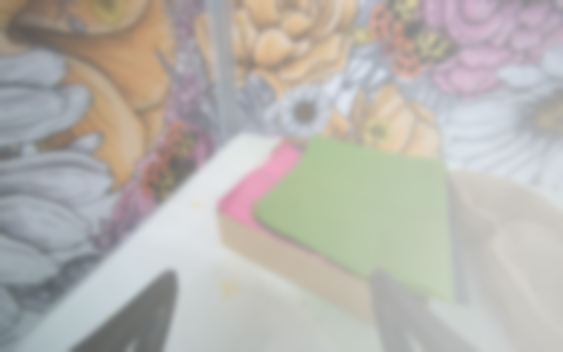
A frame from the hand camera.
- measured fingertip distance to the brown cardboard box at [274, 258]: 0.12m
